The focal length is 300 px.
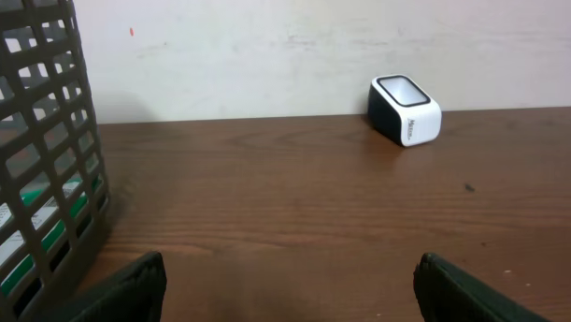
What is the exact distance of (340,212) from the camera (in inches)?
14.41

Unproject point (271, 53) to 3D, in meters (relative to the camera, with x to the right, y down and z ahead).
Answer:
(-0.025, -0.190, 0.540)

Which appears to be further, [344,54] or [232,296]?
[344,54]

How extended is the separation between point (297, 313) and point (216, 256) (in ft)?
0.33

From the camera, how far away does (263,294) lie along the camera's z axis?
27.2 centimetres

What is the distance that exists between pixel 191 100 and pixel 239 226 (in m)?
0.32

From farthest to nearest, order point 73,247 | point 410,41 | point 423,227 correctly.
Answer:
point 410,41, point 423,227, point 73,247

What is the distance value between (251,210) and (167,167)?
16.4 cm

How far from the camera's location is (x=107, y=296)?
0.07 metres

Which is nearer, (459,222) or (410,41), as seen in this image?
(459,222)

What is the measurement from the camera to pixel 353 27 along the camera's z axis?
1.741 feet

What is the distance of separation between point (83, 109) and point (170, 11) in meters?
0.28

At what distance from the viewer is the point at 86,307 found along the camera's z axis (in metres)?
0.06

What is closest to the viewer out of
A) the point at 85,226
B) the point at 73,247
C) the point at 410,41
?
the point at 73,247

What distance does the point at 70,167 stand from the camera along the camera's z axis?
0.862ft

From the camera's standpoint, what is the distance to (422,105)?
0.49m

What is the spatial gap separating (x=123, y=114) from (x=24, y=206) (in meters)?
0.41

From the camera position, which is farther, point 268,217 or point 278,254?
point 268,217

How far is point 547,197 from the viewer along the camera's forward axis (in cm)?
38.7

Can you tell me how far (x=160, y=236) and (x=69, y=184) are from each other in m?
0.10

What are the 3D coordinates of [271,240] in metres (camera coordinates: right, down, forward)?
(-0.015, 0.085, 0.328)

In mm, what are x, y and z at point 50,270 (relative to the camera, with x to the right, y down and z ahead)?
(-182, 85, 235)

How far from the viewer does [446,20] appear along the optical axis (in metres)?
0.54
